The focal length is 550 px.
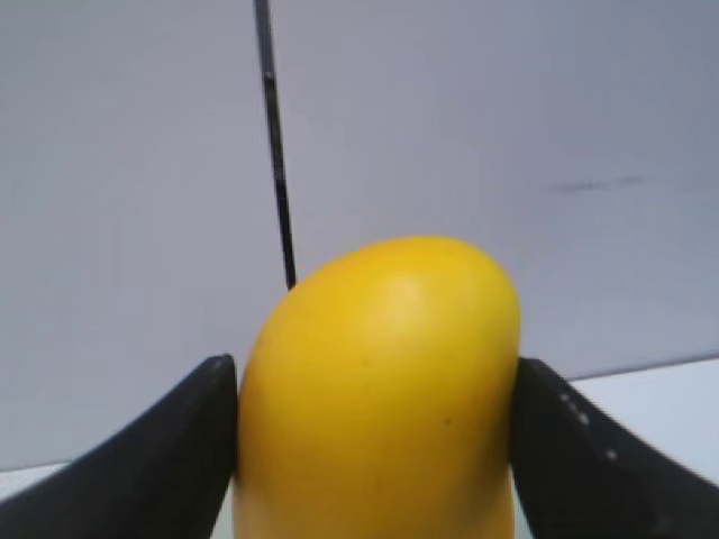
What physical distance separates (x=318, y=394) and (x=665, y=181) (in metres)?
0.294

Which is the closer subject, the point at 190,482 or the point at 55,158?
the point at 190,482

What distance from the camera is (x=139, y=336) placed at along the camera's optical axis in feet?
1.006

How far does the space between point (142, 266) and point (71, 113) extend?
0.081 m

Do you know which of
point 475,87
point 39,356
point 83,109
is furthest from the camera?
point 39,356

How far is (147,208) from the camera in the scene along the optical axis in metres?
0.281

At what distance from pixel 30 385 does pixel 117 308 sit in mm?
71

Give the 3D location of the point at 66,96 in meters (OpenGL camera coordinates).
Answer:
(-0.135, 0.071, -0.257)

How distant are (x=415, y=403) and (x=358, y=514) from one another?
2.0 centimetres

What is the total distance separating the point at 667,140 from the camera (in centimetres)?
30.6

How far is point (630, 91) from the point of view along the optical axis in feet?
0.961

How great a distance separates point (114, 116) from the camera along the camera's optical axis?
0.263 metres

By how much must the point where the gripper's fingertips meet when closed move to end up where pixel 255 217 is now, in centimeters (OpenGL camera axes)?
(-5.6, 4.9, -16.5)

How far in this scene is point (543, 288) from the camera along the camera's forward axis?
0.337 meters

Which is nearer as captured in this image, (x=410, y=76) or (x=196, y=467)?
(x=196, y=467)

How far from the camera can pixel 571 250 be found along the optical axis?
32.8cm

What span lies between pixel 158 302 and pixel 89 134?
92 mm

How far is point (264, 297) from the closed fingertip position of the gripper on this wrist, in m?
0.190

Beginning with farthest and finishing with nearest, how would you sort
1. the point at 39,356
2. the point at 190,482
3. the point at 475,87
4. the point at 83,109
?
the point at 39,356
the point at 475,87
the point at 83,109
the point at 190,482

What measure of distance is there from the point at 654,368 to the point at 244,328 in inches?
10.77

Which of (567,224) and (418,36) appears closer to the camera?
(418,36)

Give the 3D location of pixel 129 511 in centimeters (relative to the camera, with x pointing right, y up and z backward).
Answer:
(-2.9, -3.2, -6.9)

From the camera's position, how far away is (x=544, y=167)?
304 mm

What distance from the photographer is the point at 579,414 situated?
0.091 meters

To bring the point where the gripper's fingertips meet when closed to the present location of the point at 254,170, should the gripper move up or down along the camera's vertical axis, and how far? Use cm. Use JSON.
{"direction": "up", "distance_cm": 7.3}

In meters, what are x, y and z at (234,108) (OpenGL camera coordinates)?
(-0.061, 0.069, -0.268)

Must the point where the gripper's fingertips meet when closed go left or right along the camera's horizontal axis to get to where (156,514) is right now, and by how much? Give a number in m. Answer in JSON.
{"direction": "left", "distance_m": 0.031}
